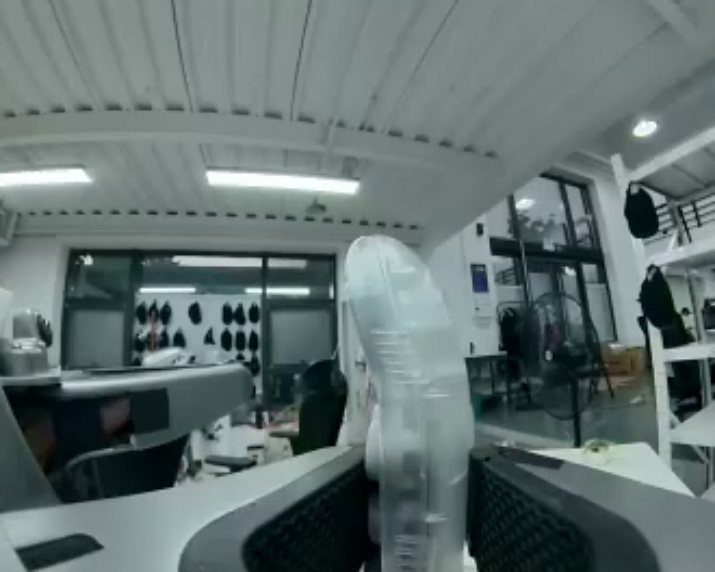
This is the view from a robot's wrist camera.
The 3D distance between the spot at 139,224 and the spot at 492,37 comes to 405 cm.
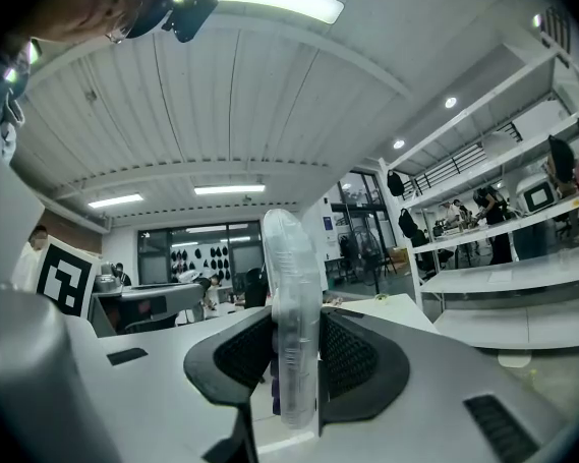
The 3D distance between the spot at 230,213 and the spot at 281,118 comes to 286 cm.
